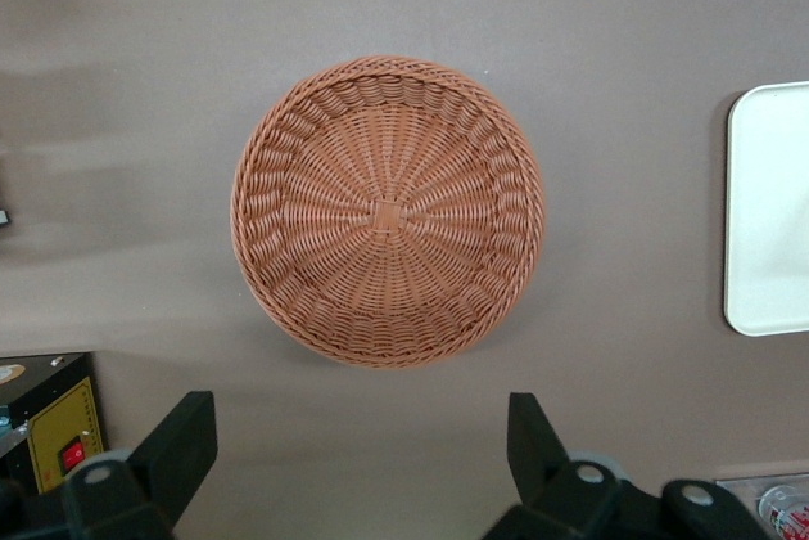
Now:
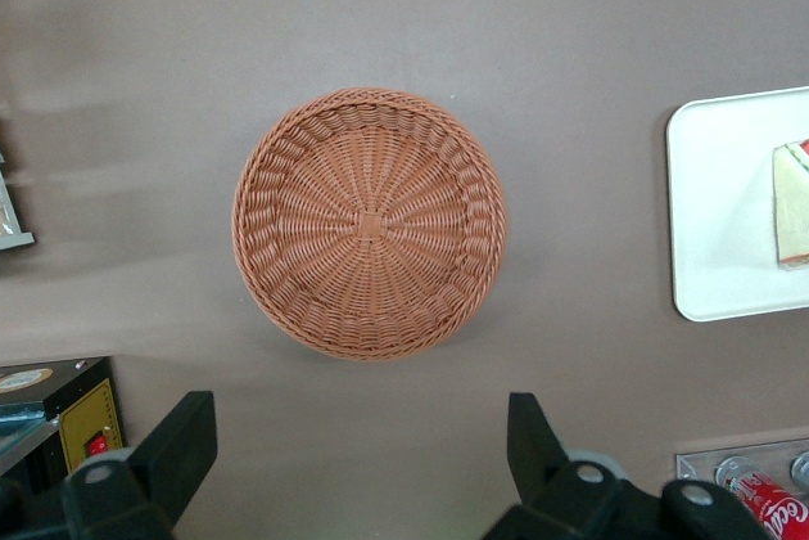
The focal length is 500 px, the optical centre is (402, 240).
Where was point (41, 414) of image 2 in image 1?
[6, 421]
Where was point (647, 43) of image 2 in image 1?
[712, 17]
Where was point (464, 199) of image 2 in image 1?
[495, 190]
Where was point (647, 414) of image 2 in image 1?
[686, 435]
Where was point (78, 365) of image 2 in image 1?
[55, 362]
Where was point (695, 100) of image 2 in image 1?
[764, 85]
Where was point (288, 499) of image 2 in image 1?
[285, 514]
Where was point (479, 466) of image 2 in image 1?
[497, 485]
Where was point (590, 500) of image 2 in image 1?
on the gripper
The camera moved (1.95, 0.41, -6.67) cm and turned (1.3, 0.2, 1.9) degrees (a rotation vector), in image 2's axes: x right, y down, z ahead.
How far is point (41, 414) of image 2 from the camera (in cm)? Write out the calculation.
Match in image 1: (6, 421)
Lens distortion: small
Corrected for the turn = (6, 421) rotated by (-1.3, -0.2, -1.9) degrees = (6, 448)
Shift in x = 6 − 41 = -35 px
Pixels from centre = 6 − 402 = -396 px
Depth = (focal length × move right − pixels from centre × move ahead) ÷ shift = (500 × 1.95 − (-396) × (-6.67)) ÷ (-35) = (975 − 2641.32) ÷ (-35) = -1666.32 ÷ (-35) = 47.6 cm
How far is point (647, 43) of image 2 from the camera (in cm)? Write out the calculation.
Match in image 1: (712, 17)
Lens distortion: small
Corrected for the turn = (712, 17) rotated by (-1.3, -0.2, -1.9) degrees = (699, 21)
Shift in x = 699 − 647 = 52 px
Pixels from centre = 699 − 402 = 297 px
Depth = (focal length × move right − pixels from centre × move ahead) ÷ shift = (500 × 1.95 − 297 × (-6.67)) ÷ 52 = (975 − (-1980.99)) ÷ 52 = 2955.99 ÷ 52 = 56.8 cm
